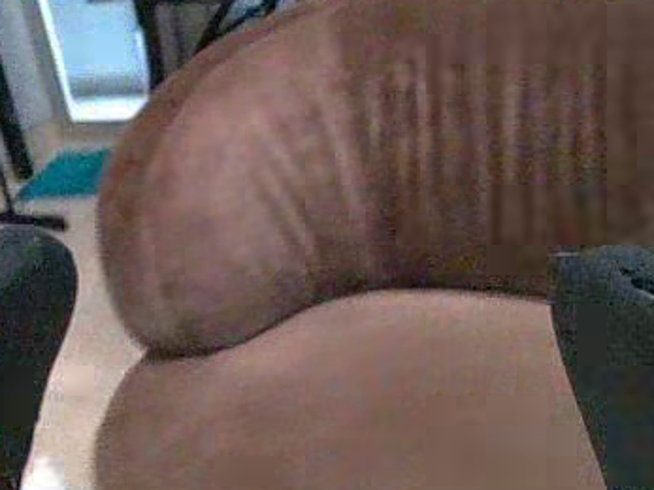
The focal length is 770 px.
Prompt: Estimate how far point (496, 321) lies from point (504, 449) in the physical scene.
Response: approximately 8.4 inches

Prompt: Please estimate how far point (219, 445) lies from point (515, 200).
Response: approximately 16.4 inches

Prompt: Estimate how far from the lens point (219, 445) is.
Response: approximately 28.0 inches

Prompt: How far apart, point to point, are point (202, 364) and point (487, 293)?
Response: approximately 13.5 inches

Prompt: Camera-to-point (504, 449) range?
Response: approximately 26.5 inches

